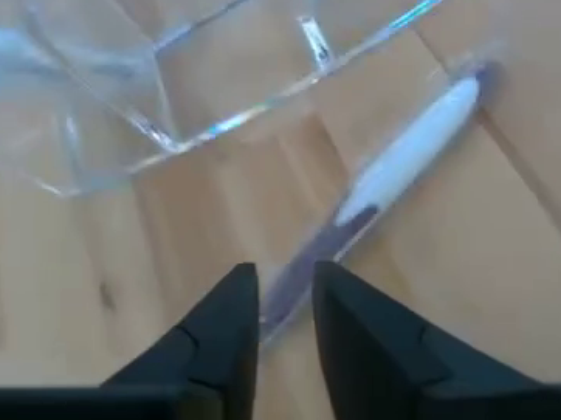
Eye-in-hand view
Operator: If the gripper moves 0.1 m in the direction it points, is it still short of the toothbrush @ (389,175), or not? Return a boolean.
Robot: False
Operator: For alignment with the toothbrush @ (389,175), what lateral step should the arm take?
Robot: Right 0.035 m
